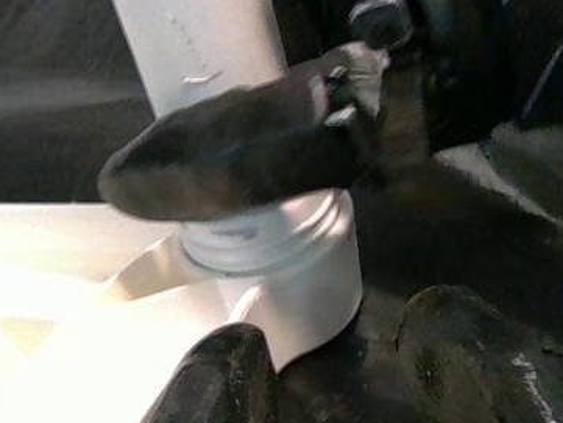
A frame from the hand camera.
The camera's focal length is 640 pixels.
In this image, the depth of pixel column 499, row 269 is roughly 19.3 cm.
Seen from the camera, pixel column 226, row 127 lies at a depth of 13.0 cm.
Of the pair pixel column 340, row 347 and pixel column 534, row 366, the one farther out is pixel column 340, row 347.
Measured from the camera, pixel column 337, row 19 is 14.3 cm away.
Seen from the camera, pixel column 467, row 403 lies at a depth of 7.6 cm.
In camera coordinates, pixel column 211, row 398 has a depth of 7.1 cm.
